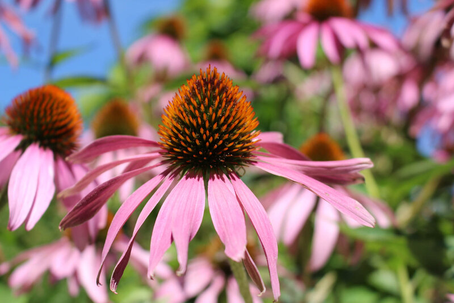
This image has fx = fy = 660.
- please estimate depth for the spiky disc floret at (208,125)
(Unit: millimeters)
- about 240 millimetres
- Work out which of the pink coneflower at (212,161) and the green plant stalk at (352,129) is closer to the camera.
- the pink coneflower
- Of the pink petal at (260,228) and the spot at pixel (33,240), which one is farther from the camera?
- the spot at pixel (33,240)
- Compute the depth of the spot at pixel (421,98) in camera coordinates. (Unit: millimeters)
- about 447 millimetres
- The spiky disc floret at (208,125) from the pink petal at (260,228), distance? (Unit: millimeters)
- about 55 millimetres
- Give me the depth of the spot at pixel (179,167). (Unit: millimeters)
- about 232 millimetres
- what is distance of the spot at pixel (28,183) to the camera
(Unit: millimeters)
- about 239 millimetres
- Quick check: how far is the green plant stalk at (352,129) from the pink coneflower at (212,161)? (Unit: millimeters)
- about 159 millimetres
